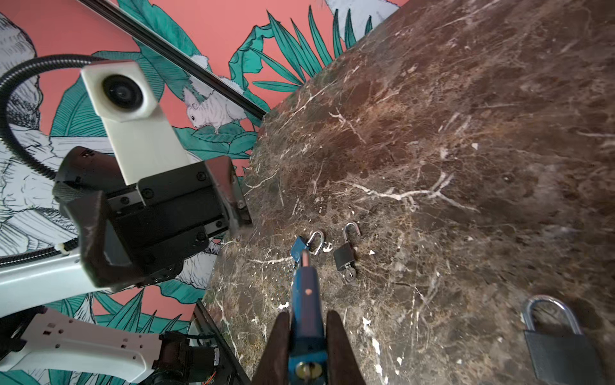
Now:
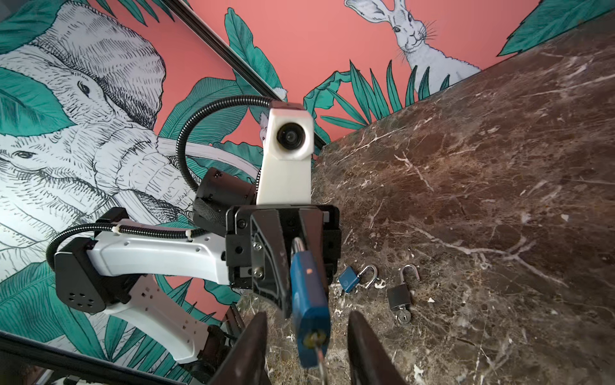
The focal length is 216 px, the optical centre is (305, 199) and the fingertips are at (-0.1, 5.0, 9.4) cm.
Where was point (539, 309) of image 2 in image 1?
[458, 238]
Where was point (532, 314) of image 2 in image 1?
[454, 245]
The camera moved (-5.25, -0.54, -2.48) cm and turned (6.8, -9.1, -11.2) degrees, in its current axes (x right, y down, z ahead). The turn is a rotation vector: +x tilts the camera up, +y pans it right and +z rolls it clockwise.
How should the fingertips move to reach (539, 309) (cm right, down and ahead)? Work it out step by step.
Same point in image 1: (458, 238)
Lens distortion: small
Corrected for the turn = (458, 238) rotated by (-6.8, 9.1, 11.2) degrees = (509, 311)
Parallax in x = 509 - 539 = -30 px
Pixels from centre = 509 - 305 = 204 px
Depth = (focal length × move right - pixels from centre × move ahead) / parallax = (216 × (-5.25) - 204 × (-2.48)) / (-30) = (-1134 - (-505.92)) / (-30) = -628.08 / (-30) = 20.9 cm
Right of the camera ≈ 22.8 cm
Down from the camera ≈ 9.9 cm
Offset = (right, down, depth) - fingertips = (22.8, 9.9, 20.9) - (-0.1, 5.0, 9.4) = (22.9, 4.9, 11.5) cm
Between the fingers? no
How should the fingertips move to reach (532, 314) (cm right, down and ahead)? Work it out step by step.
Same point in image 1: (454, 245)
Lens distortion: small
Corrected for the turn = (454, 245) rotated by (-6.8, 9.1, 11.2) degrees = (502, 319)
Parallax in x = 502 - 532 = -30 px
Pixels from centre = 502 - 305 = 197 px
Depth = (focal length × move right - pixels from centre × move ahead) / parallax = (216 × (-5.25) - 197 × (-2.48)) / (-30) = (-1134 - (-488.56)) / (-30) = -645.44 / (-30) = 21.5 cm
Right of the camera ≈ 22.8 cm
Down from the camera ≈ 10.6 cm
Offset = (right, down, depth) - fingertips = (22.8, 10.6, 21.5) - (-0.1, 5.0, 9.4) = (22.9, 5.6, 12.1) cm
Between the fingers? no
